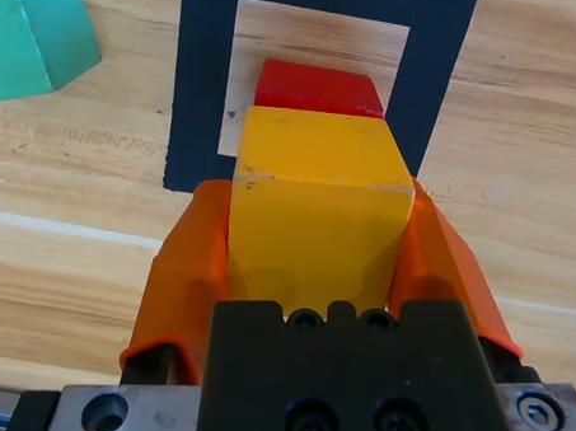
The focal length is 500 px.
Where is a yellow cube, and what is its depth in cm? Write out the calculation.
Location: (323, 195)
Edge pixels: (232, 204), (406, 223)
Span in pixels = √((406 − 232)² + (223 − 204)²) = 175 px
Real span ≈ 4.2 cm
Depth = focal length × real span / span in pixels = 500 × 4.2 / 175 = 12.0 cm
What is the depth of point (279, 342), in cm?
7.6
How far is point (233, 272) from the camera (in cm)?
12.6
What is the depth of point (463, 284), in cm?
10.1
